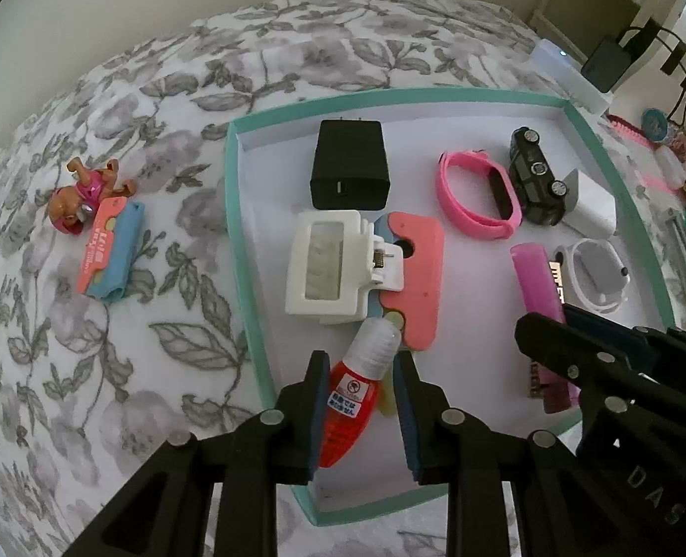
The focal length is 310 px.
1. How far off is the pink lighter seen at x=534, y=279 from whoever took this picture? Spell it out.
Five inches.
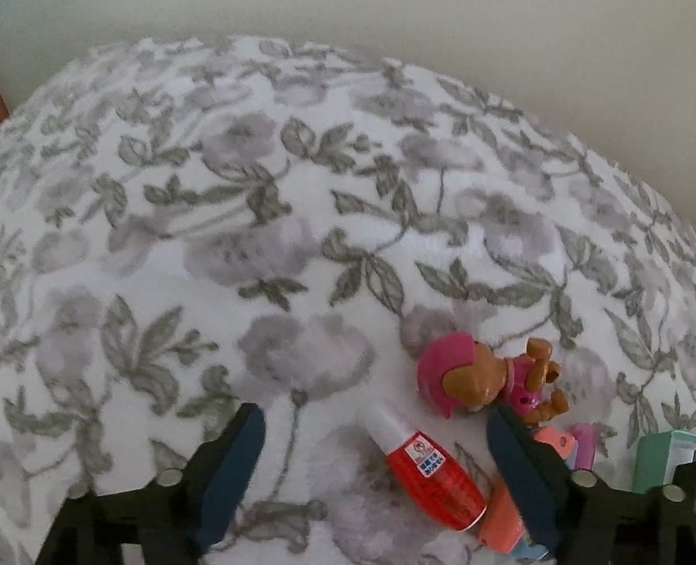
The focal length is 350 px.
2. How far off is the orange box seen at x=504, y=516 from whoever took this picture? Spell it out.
Five inches.
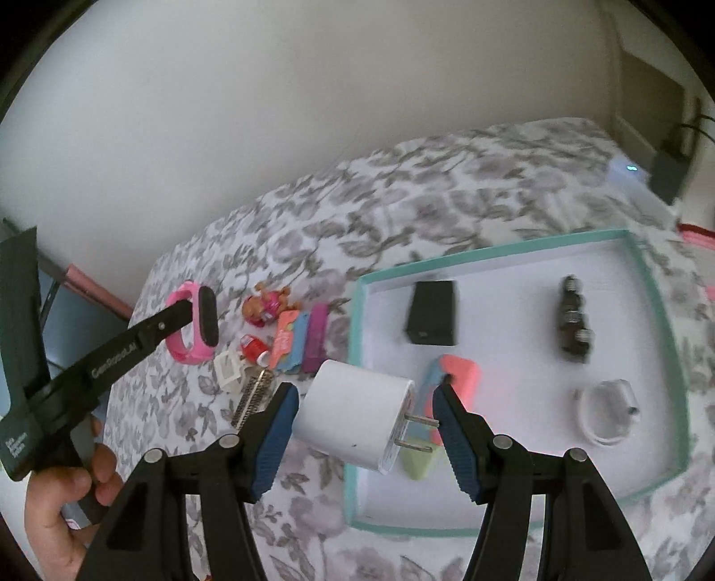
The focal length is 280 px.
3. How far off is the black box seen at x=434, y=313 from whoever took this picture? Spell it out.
Nine inches.
